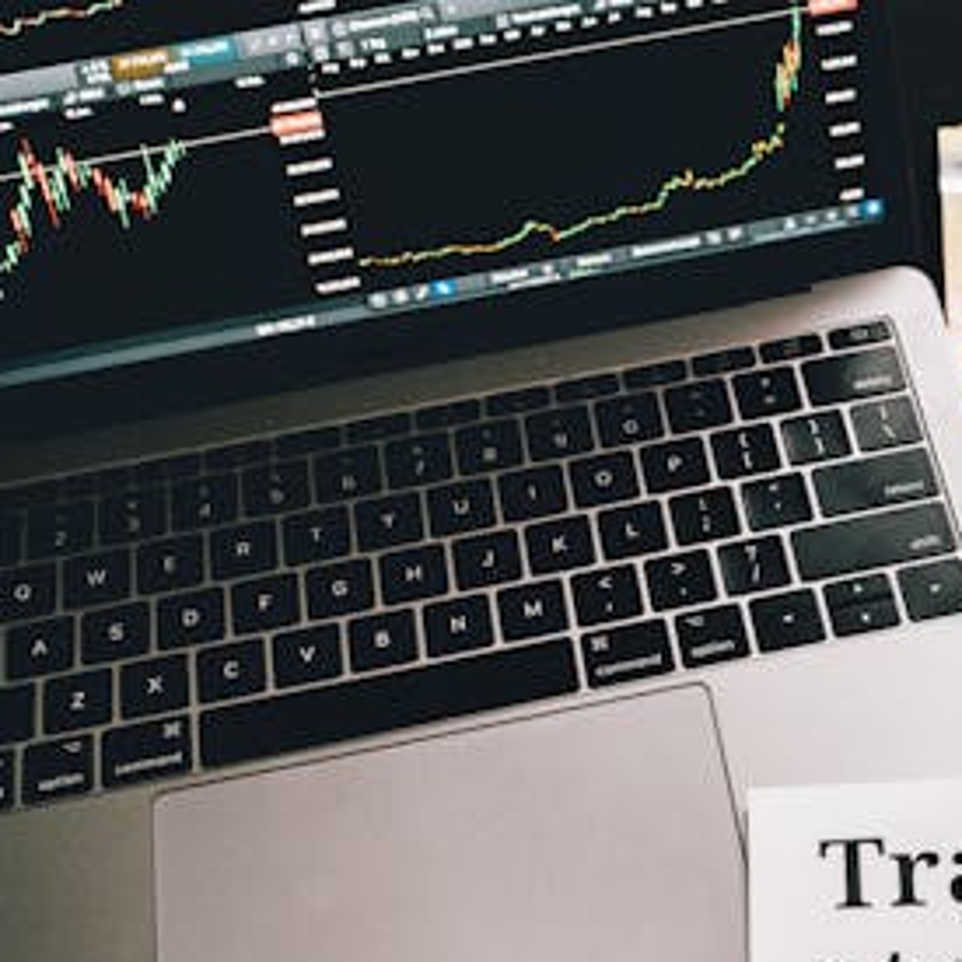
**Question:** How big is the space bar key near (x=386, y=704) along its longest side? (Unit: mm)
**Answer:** Approximately 93mm.

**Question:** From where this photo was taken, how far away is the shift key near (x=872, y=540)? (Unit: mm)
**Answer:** Around 673mm.

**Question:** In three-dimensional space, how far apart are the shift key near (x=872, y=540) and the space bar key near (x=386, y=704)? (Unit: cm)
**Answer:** Estimated: 12.6cm.

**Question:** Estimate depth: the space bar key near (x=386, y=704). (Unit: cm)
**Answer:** Somewhere near 65.7cm.

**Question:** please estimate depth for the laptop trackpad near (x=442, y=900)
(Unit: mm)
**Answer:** Around 630mm.

